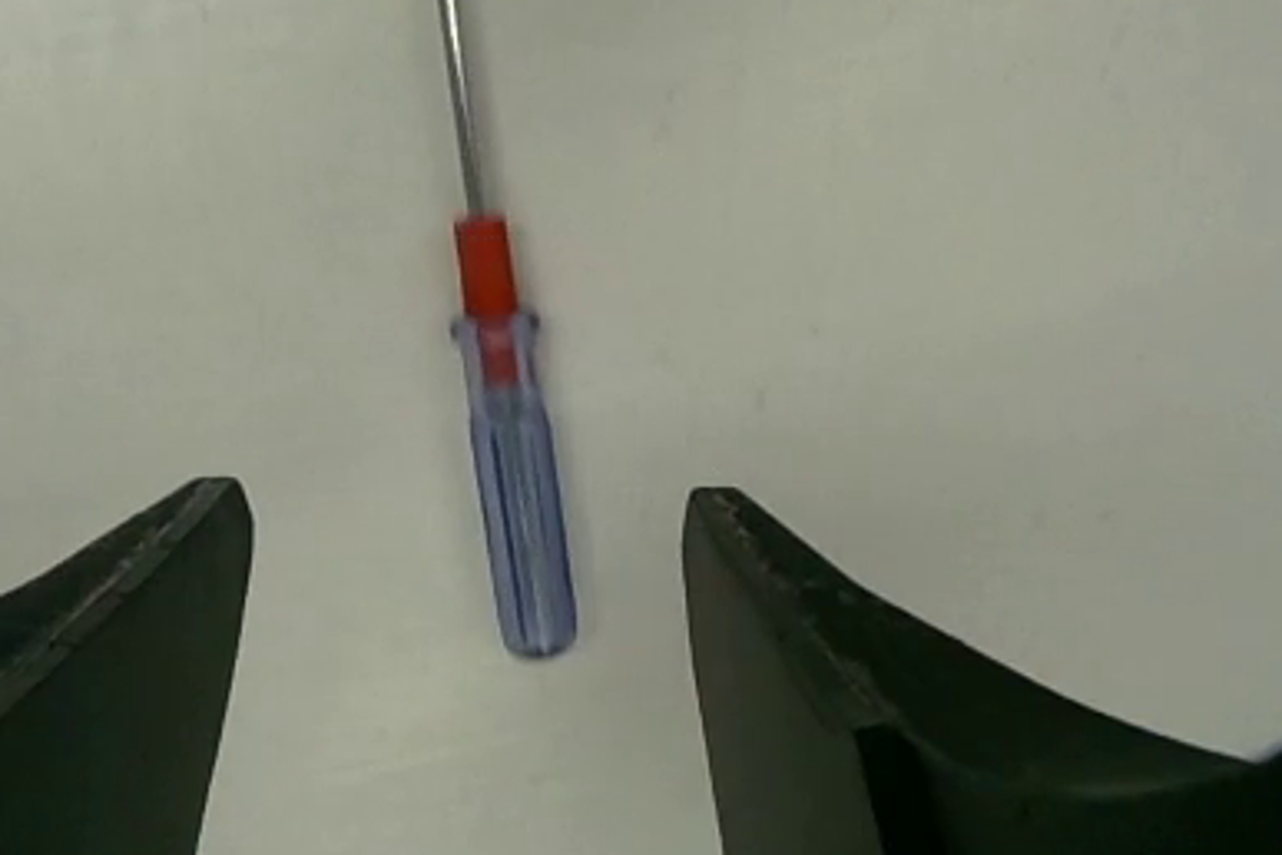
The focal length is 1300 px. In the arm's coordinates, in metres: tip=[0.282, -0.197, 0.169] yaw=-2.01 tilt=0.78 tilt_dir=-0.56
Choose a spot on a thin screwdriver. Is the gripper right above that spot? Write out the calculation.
Thin screwdriver: at (508, 415)
Spot straight below the gripper: (421, 363)
Error right in the image ≈ 0.018 m
Error up in the image ≈ -0.010 m
Image right, in the arm's axes = (cos(yaw), sin(yaw)) = (cos(-2.01), sin(-2.01)) = (-0.425, -0.905)
Image up, in the arm's axes = (-sin(yaw), cos(yaw)) = (0.905, -0.425)
Move = error right × image right + error up × image up = 0.018 × (-0.425, -0.905) + (-0.010) × (0.905, -0.425) = (-0.017, -0.012) m
Target = tip + move = (0.282, -0.197) + (-0.017, -0.012) = (0.265, -0.209) m
Length of the move = √((-0.017)² + (-0.012)²) = 0.021 m
Lined up (within 0.02 m)? 0.021 ≥ 0.02, so no
